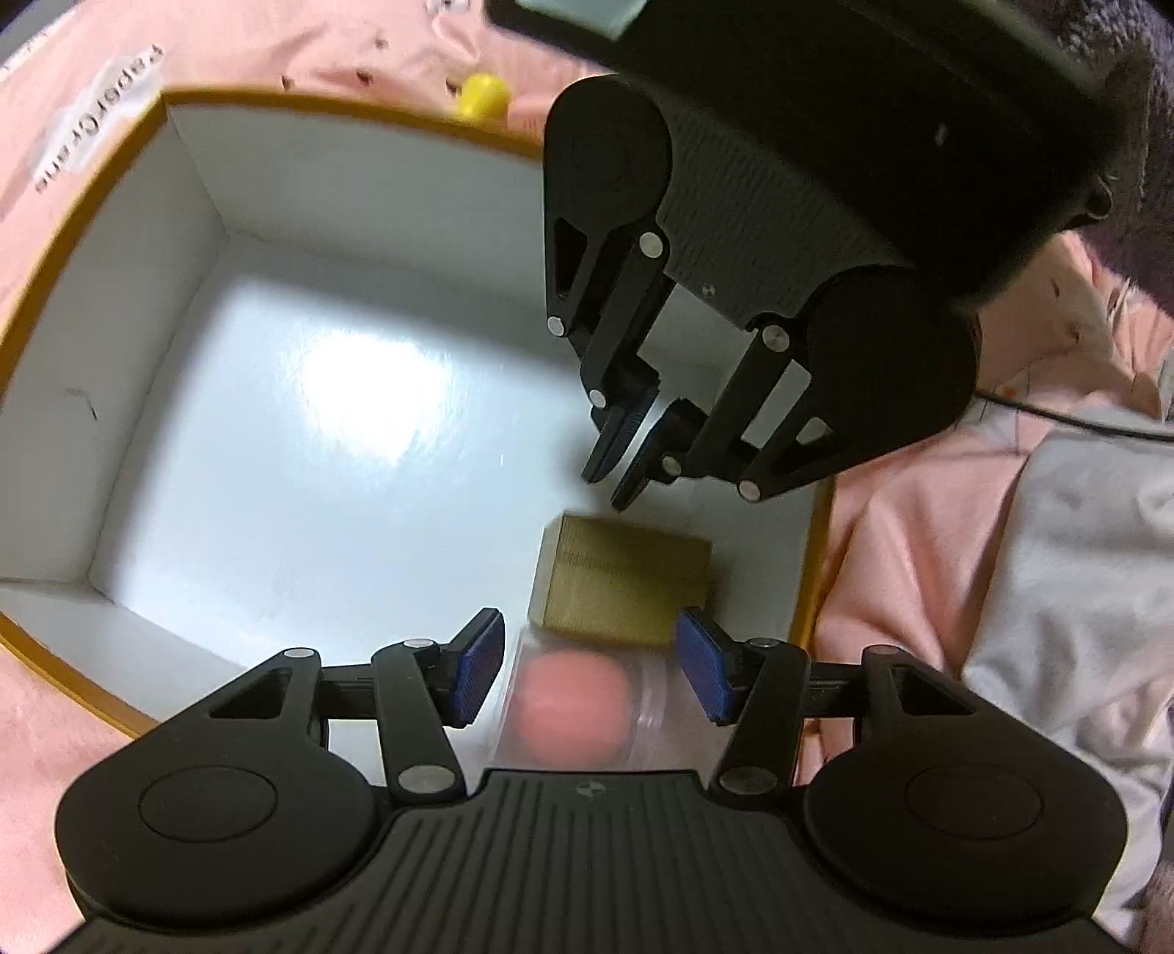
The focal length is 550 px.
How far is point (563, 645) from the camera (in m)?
0.209
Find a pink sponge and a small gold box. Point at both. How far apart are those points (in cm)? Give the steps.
Pink sponge: pixel (572, 697), depth ≈ 20.1 cm
Small gold box: pixel (609, 581), depth ≈ 19.1 cm
Difference across the image ≈ 5.0 cm
Depth difference = 20.1 - 19.1 = 1.0 cm
Distance = √(difference across the image² + depth difference²) = √(5.0² + 1.0²) = 5.1 cm
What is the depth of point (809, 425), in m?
0.125
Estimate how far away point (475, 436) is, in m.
0.230
